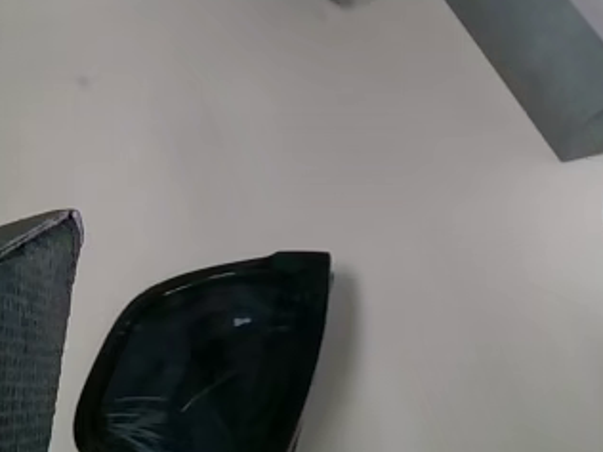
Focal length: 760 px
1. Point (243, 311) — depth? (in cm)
Maybe 17.6 cm.
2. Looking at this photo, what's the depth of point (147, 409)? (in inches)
It's roughly 6.4 in from the lens.
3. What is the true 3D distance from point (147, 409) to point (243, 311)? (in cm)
Roughly 3.1 cm in a straight line.
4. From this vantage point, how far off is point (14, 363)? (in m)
Estimated at 0.077 m.
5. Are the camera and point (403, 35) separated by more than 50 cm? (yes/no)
No.
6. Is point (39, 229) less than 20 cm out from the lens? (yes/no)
Yes.
